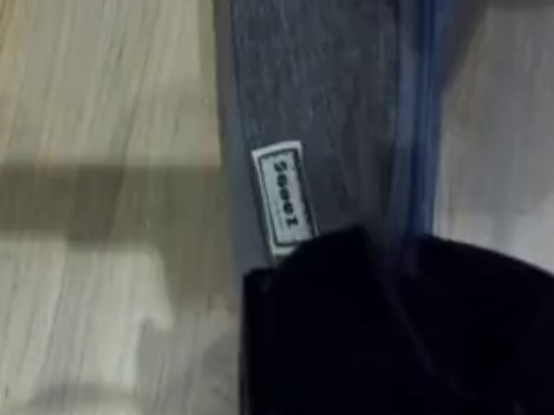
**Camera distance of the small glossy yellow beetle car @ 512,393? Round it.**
I'd need a view that shows the small glossy yellow beetle car, and this one doesn't.

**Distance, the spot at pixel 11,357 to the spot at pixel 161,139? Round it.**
4 inches

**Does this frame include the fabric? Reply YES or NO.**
YES

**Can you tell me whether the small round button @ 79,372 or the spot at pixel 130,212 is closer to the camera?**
I'd need a view that shows the small round button, and this one doesn't.

